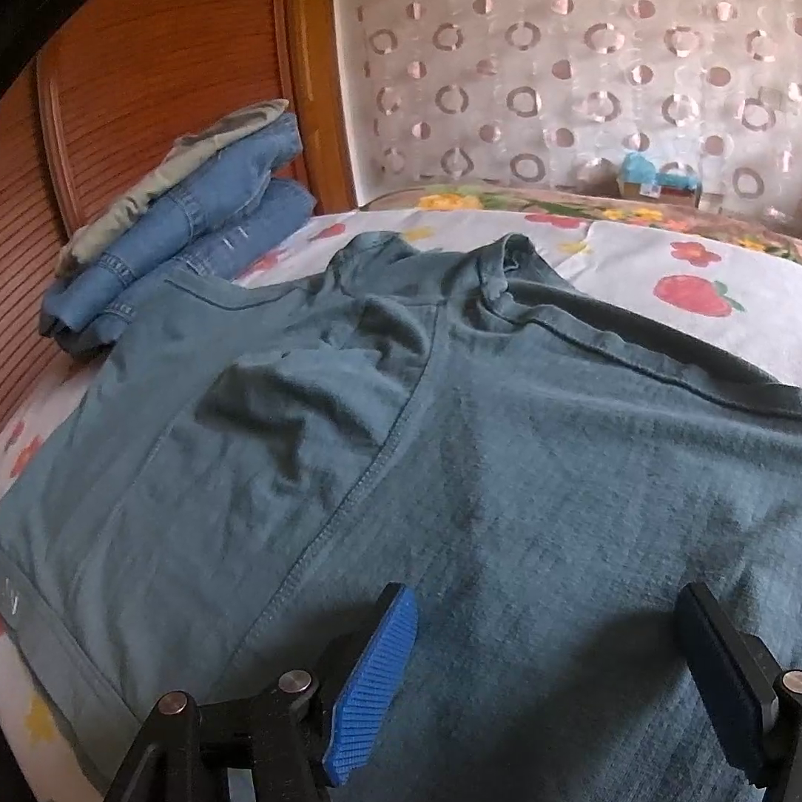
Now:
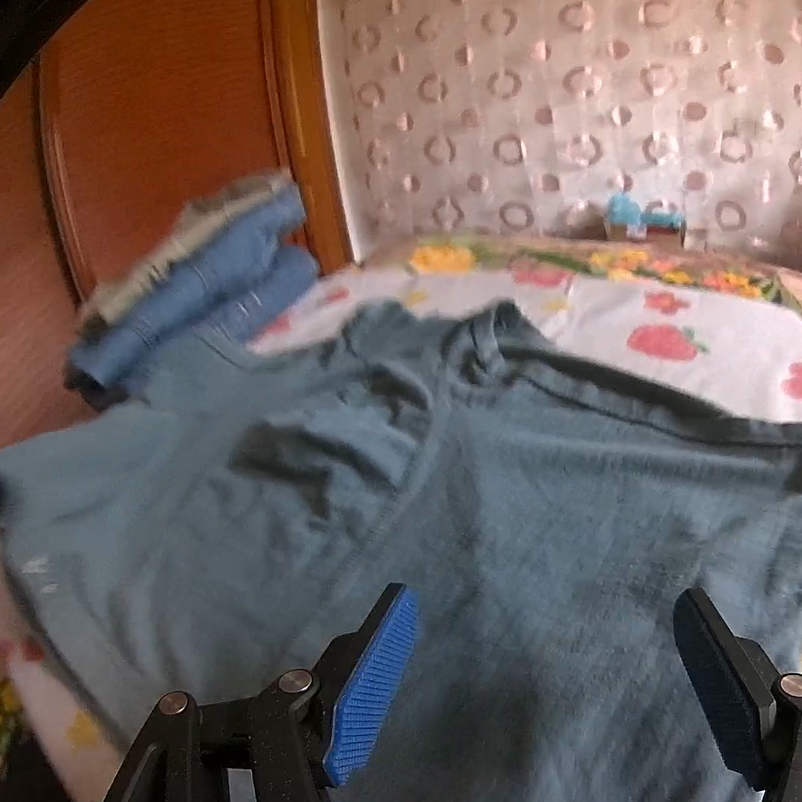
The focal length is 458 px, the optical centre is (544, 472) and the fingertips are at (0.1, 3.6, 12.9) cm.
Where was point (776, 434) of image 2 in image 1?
out of view
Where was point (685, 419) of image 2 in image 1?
[724, 383]
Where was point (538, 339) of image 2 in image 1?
[555, 280]
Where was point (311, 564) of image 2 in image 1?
[276, 536]
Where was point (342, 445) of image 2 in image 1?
[318, 391]
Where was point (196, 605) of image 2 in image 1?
[150, 581]
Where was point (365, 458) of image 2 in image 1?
[344, 407]
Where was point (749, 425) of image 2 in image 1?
[798, 395]
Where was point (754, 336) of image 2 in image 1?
[791, 298]
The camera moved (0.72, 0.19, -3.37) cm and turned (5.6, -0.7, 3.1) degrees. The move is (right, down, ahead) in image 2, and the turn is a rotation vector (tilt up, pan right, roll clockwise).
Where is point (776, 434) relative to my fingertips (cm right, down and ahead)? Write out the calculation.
In image 1: out of view, so can't triangulate
Depth by eye ≈ 19.0 cm
Right of the camera ≈ 10.6 cm
Down from the camera ≈ -1.7 cm
From the fingertips = (right, down, depth) - fingertips = (10.6, -1.7, 19.0) - (0.1, 3.6, 12.9) = (10.5, -5.3, 6.1) cm
Would closing now pinch that exact spot? no
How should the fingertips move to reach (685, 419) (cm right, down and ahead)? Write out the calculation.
In image 1: (724, 383)
Lens distortion: too large to triangulate
Depth by eye ≈ 21.2 cm
Right of the camera ≈ 6.8 cm
Down from the camera ≈ -2.5 cm
From the fingertips = (right, down, depth) - fingertips = (6.8, -2.5, 21.2) - (0.1, 3.6, 12.9) = (6.7, -6.1, 8.3) cm
Would closing now pinch that exact spot? no
